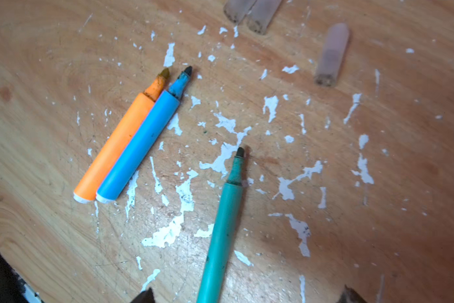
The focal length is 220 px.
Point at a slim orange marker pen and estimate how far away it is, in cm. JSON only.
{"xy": [117, 145], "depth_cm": 17.6}
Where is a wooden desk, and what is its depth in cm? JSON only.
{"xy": [450, 223], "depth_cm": 14.3}
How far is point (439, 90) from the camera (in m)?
0.15
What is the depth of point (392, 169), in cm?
15.1
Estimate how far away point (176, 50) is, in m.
0.18
